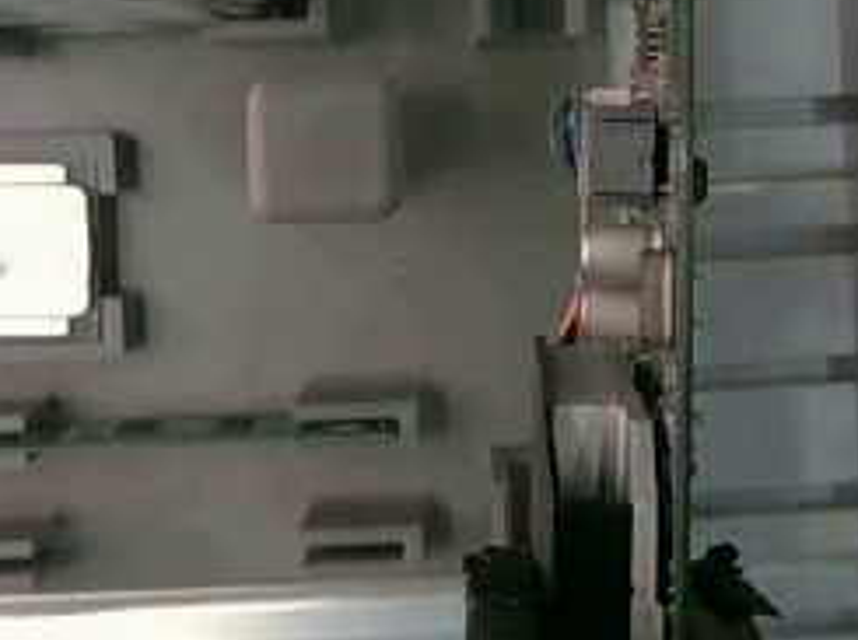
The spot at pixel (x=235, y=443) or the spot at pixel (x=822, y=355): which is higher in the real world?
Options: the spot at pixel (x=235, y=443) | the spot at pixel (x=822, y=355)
the spot at pixel (x=235, y=443)
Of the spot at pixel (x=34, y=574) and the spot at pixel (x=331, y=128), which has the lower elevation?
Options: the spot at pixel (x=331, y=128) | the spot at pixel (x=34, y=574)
the spot at pixel (x=34, y=574)
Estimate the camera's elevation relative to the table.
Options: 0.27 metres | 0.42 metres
0.42 metres
